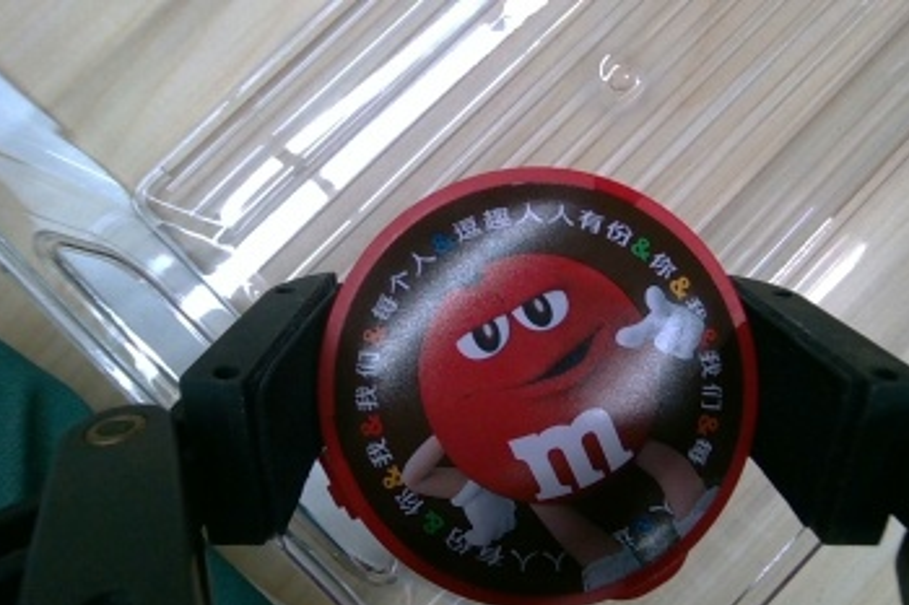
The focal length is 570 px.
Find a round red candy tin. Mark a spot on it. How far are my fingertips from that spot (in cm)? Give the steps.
Where the fingertips would meet: pixel (538, 321), depth ~ 11.2 cm
Round red candy tin: pixel (538, 364), depth ~ 8.4 cm
Forward = object depth - fingertip depth = 8.4 - 11.2 = -2.8 cm
Right of the fingertips ~ -0.2 cm
Down from the fingertips ~ 0.6 cm
Distance = sqrt(forward**2 + right**2 + down**2) = sqrt((-2.8)**2 + (-0.2)**2 + 0.6**2) = 2.9 cm
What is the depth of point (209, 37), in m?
0.17
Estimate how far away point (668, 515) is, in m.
0.08
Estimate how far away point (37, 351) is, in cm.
15.7
